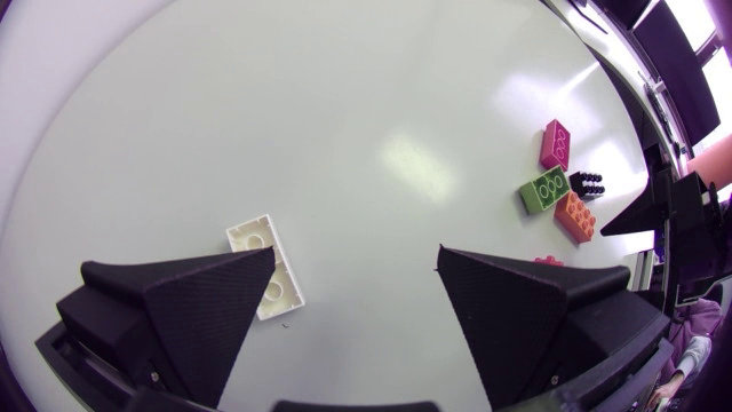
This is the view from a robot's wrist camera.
[INFO] distance camera to the surface at (485, 333): 68 mm.
[INFO] the surface at (272, 286) compared to the surface at (543, 81), nearer: The surface at (272, 286).
[INFO] nearest to cam (the surface at (241, 248)|the surface at (359, 190)): The surface at (241, 248).
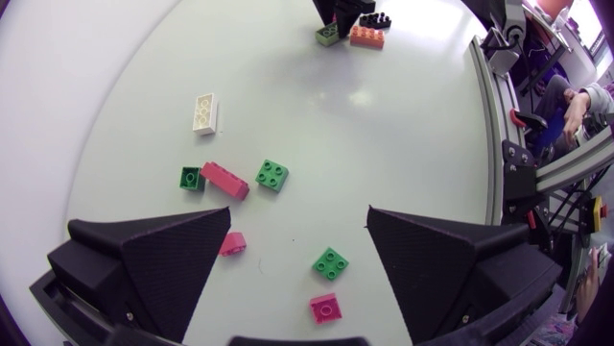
[INFO] distance camera to the surface at (233, 185): 260 mm.
[INFO] the surface at (354, 39) compared to the surface at (346, 330), nearer: The surface at (346, 330).
[INFO] nearest to cam (the surface at (125, 217)|the surface at (408, 53)): The surface at (125, 217).
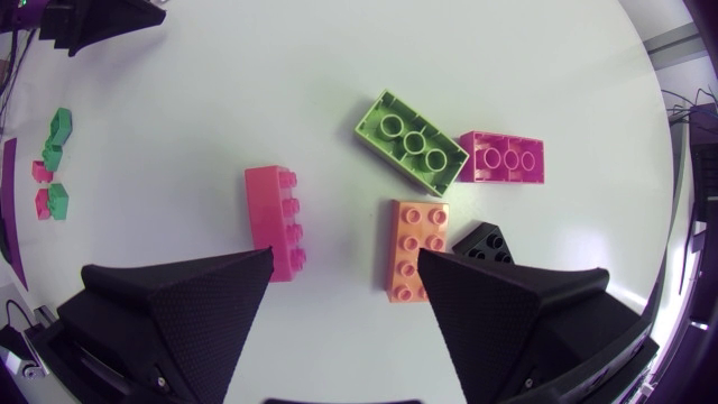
[INFO] distance camera to the surface at (357, 176): 160 mm.
[INFO] the surface at (362, 326) compared to the surface at (456, 292), nearer: The surface at (456, 292).
[INFO] nearest to cam (the surface at (462, 332)|the surface at (422, 85)): The surface at (462, 332).
